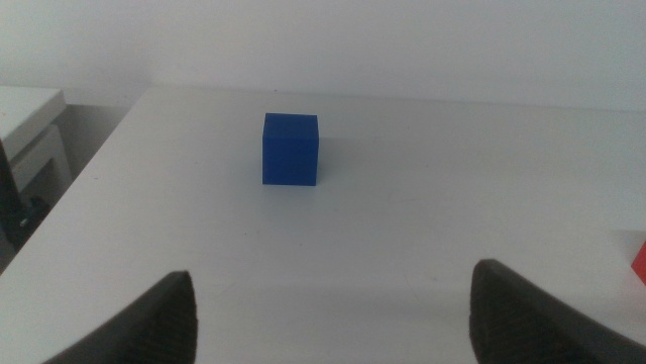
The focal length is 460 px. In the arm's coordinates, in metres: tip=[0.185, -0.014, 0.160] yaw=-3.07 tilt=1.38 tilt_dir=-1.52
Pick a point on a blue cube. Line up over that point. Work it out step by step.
Blue cube: at (291, 150)
Where the gripper would land: below the image
Error right in the image ≈ -0.021 m
Error up in the image ≈ 0.282 m
Image right, in the arm's axes = (cos(yaw), sin(yaw)) = (cos(-3.07), sin(-3.07)) = (-0.997, -0.072)
Image up, in the arm's axes = (-sin(yaw), cos(yaw)) = (0.072, -0.997)
Move = error right × image right + error up × image up = -0.021 × (-0.997, -0.072) + 0.282 × (0.072, -0.997) = (0.041, -0.280) m
Goal = tip + move = (0.185, -0.014) + (0.041, -0.280) = (0.226, -0.294) m
Length of the move = √(0.041² + (-0.280)²) = 0.283 m
Lined up to begin with (within 0.02 m)? 0.283 ≥ 0.02, so no
